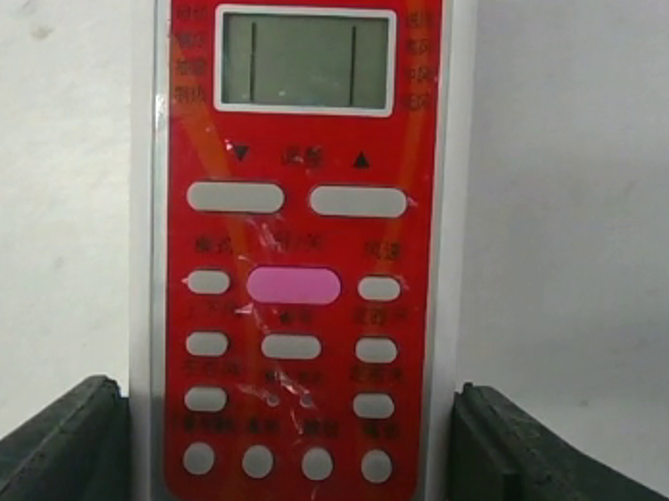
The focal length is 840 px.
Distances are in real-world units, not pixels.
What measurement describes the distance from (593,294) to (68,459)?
0.475 ft

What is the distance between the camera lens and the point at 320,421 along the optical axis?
0.437 ft

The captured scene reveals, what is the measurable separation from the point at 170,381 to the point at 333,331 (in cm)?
2.7

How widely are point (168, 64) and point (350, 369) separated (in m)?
0.055

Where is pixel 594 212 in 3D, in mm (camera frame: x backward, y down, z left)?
(-208, -9, -64)

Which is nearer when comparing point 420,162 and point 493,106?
point 420,162

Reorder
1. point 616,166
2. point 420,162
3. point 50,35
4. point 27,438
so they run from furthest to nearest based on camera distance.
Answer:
point 50,35
point 616,166
point 420,162
point 27,438

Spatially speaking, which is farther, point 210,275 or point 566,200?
point 566,200

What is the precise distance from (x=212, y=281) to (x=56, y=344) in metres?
0.120

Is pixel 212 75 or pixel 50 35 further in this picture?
pixel 50 35

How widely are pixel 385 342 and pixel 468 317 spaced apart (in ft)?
0.280

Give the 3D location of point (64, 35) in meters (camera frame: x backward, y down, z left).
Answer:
(-0.226, -0.058, 0.073)

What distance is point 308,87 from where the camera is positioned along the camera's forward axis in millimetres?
128

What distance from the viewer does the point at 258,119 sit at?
12.8cm

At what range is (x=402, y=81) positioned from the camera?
0.420ft

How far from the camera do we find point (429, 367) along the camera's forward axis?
134mm

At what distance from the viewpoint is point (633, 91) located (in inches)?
8.05

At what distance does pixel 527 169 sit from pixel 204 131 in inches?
4.17

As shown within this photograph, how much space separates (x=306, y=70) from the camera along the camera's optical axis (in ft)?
0.418

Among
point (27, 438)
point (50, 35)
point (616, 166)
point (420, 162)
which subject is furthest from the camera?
point (50, 35)

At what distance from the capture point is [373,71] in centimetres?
12.8

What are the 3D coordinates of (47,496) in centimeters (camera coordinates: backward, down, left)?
(-9.2, 2.8, 3.3)

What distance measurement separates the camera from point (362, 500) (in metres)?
0.135
